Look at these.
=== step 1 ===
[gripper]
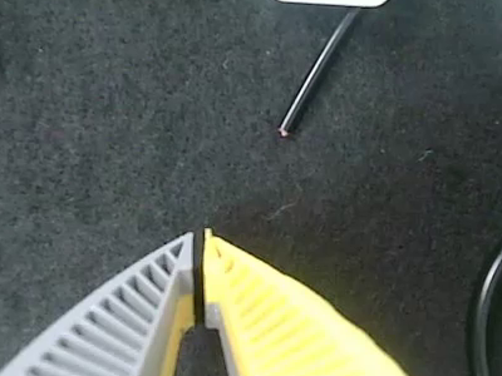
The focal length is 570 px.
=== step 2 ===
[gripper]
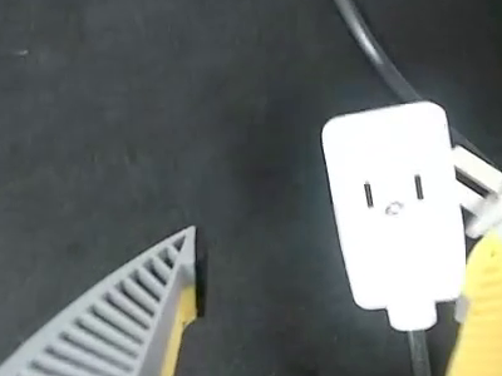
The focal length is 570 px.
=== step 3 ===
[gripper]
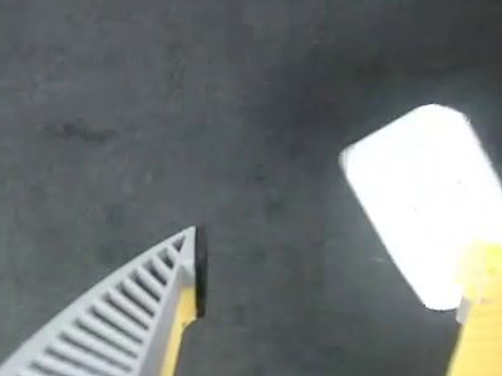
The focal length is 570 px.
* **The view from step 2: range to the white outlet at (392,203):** 14.2 centimeters.
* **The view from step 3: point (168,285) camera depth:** 10.8 centimeters.
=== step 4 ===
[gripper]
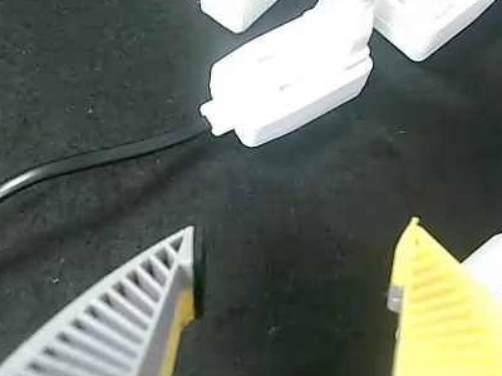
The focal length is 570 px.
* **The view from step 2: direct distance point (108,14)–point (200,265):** 7.7 centimeters.
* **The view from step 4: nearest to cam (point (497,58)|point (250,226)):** Point (250,226).
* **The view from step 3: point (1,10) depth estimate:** 15.3 centimeters.
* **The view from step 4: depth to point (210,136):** 19.6 centimeters.
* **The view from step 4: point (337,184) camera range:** 19.2 centimeters.
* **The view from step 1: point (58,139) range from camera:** 13.6 centimeters.
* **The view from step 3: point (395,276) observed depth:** 17.2 centimeters.
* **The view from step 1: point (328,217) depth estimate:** 13.6 centimeters.
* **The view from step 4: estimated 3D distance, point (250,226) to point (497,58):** 11.4 centimeters.
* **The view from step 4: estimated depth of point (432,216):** 19.0 centimeters.
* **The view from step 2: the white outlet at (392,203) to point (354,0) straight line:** 5.7 centimeters.
